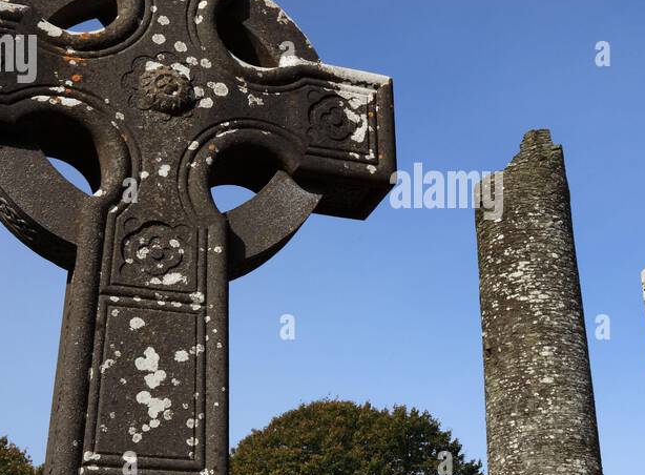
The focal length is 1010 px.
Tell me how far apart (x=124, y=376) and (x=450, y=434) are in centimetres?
3198

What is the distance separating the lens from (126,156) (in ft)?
12.3

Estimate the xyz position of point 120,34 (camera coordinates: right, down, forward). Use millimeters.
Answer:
(-760, -772, 3967)

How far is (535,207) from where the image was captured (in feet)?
86.7

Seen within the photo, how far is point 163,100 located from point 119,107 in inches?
6.3

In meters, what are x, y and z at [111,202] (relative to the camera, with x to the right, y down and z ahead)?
(-0.72, -0.12, 3.62)

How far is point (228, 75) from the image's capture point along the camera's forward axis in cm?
402

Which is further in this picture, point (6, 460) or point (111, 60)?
point (6, 460)

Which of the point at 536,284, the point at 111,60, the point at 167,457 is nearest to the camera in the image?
the point at 167,457

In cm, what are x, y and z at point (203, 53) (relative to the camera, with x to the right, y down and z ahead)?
(-46, -72, 403)

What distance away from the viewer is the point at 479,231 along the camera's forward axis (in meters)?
27.4

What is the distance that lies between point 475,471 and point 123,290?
101ft

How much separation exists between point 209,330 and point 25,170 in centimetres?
85

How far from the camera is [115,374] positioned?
11.0 feet

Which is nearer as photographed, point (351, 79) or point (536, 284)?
point (351, 79)

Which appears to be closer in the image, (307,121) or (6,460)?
(307,121)

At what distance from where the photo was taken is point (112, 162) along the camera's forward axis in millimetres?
3723

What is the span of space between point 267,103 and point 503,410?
2170 cm

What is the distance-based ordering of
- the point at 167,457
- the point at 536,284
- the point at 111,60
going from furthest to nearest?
1. the point at 536,284
2. the point at 111,60
3. the point at 167,457

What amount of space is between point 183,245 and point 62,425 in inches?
29.5

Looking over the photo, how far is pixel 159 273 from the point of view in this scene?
3573 millimetres

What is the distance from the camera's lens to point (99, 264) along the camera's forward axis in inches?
138

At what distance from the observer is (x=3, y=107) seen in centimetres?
369
